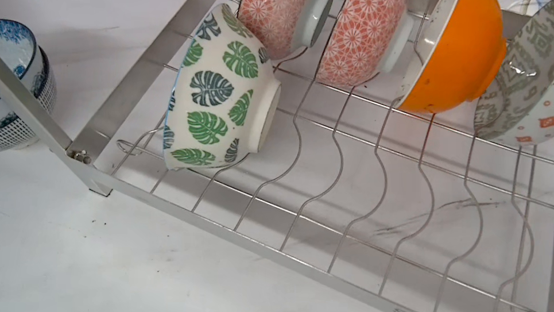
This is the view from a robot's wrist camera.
Prompt: For the green-leaf bowl @ (219,93), is its width over 0.052 metres? (yes/no)
Response: yes

Prompt: Measure the grey-patterned bowl @ (552,76) to the orange bowl @ (460,45), straight line. Tell me briefly.
Response: They're about 0.063 metres apart.

